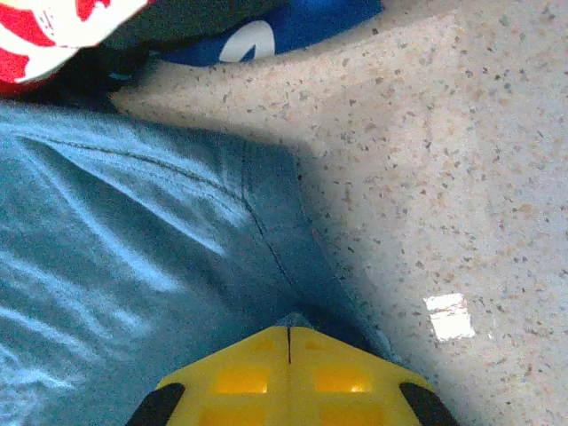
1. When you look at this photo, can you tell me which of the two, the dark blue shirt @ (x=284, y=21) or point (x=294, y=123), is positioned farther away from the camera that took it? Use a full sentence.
Of the two, the dark blue shirt @ (x=284, y=21) and point (x=294, y=123), the farther is point (x=294, y=123).
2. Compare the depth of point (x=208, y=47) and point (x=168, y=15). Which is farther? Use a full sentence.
As for point (x=208, y=47) and point (x=168, y=15), the farther away is point (x=208, y=47).
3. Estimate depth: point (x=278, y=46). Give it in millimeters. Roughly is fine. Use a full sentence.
Point (x=278, y=46) has a depth from the camera of 122 millimetres.
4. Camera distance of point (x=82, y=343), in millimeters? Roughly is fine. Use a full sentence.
Point (x=82, y=343) has a depth from the camera of 194 millimetres.
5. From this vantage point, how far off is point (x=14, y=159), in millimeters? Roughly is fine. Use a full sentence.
The photo places point (x=14, y=159) at a depth of 163 millimetres.
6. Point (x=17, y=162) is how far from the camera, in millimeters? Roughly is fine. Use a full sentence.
The photo places point (x=17, y=162) at a depth of 164 millimetres.
